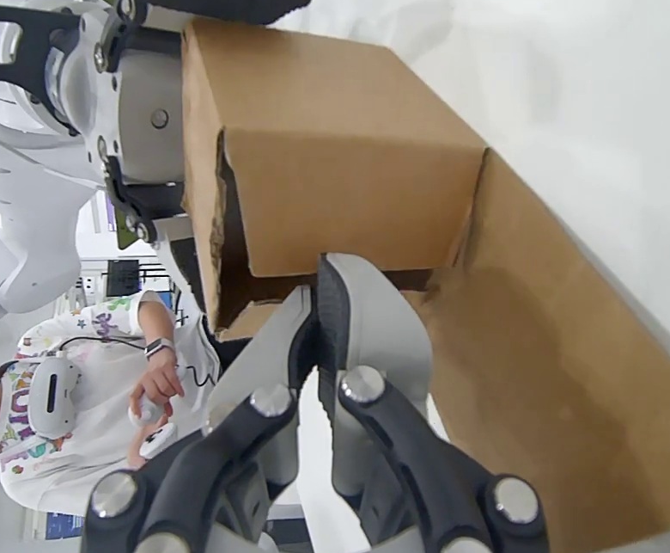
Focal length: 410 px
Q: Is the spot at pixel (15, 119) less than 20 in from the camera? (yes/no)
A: yes
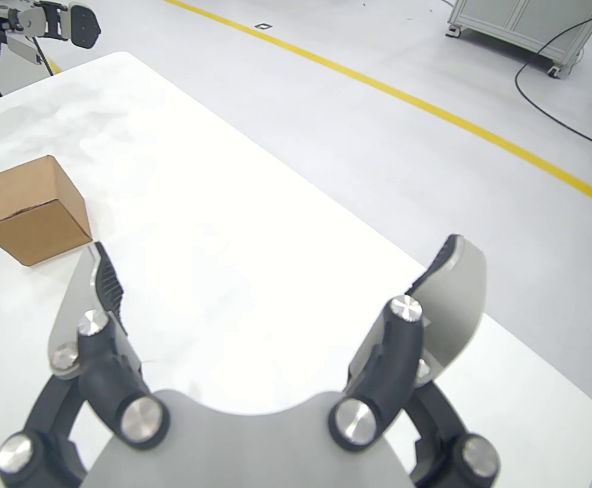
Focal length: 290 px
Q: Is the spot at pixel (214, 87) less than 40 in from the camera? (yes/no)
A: no
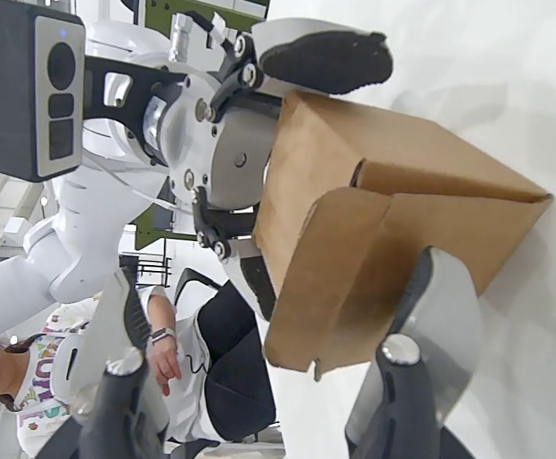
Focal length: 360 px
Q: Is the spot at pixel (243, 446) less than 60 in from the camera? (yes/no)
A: yes
